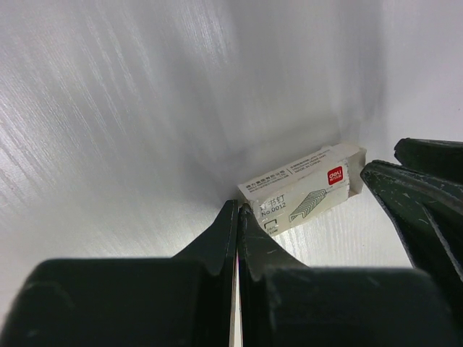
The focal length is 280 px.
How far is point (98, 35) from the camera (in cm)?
9.5
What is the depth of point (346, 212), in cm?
18.3
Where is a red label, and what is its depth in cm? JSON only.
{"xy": [335, 175], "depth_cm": 13.9}
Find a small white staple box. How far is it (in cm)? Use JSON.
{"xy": [288, 195], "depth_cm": 13.4}
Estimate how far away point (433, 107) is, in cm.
16.3
